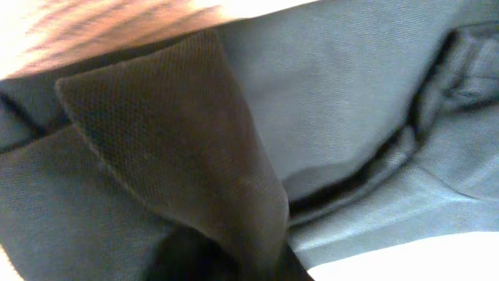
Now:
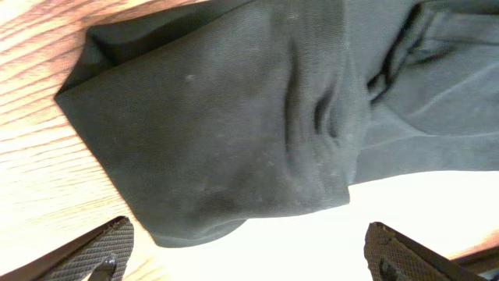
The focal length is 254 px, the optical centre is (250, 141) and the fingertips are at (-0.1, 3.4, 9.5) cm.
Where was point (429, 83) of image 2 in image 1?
[483, 138]
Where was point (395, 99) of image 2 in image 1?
[434, 161]
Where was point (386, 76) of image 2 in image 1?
[415, 129]
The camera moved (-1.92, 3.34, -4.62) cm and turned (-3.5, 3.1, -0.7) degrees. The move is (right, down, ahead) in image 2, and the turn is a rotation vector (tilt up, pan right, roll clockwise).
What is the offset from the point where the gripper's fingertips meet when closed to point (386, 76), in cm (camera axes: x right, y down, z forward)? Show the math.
In image 1: (415, 129)
Lens distortion: small
Corrected for the turn = (415, 129) rotated by (3.5, -3.1, 0.7) degrees = (397, 116)
Parallax in y = 116 - 76 = 40 px
Pixels from centre = 116 - 141 = -25 px
Depth = (focal length * move down - pixels from centre * move ahead) / parallax = (254 * 3.34 - (-25) * (-4.62)) / 40 = (848.36 - 115.5) / 40 = 732.86 / 40 = 18.3 cm
Right of the camera = (x - centre x) * depth / focal length = (386 - 250) * 18.3 / 254 = 9.8 cm
Down from the camera = (y - centre y) * depth / focal length = (76 - 141) * 18.3 / 254 = -4.7 cm
Offset = (right, down, depth) - fingertips = (9.8, -4.7, 18.3) - (-0.1, 3.4, 9.5) = (9.9, -8.1, 8.8) cm
Between the fingers? no
